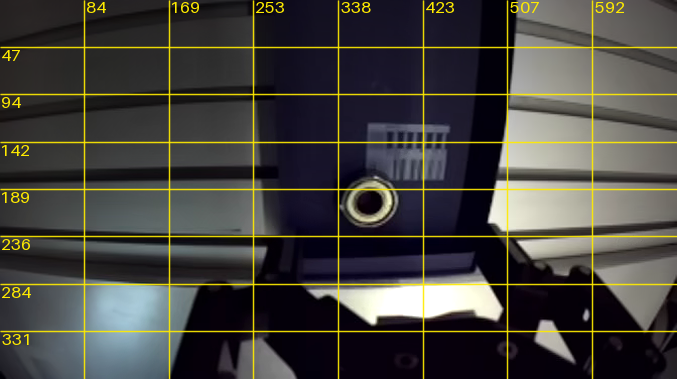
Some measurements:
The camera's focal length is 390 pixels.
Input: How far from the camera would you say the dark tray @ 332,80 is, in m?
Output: Around 0.208 m
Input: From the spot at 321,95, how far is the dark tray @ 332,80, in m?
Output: Around 0.011 m
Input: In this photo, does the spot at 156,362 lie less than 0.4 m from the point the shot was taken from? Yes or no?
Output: Yes
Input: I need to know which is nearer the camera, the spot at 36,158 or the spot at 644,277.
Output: The spot at 36,158
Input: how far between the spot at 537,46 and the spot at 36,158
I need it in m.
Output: Around 0.353 m
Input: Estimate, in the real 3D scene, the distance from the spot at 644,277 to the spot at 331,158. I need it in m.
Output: Around 0.337 m
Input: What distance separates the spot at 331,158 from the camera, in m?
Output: Around 0.227 m
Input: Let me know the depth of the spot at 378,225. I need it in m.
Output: Around 0.236 m
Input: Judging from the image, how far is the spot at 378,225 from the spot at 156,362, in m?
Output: Around 0.234 m
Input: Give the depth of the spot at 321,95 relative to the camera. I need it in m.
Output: Around 0.212 m
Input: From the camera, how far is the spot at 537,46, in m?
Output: Around 0.205 m
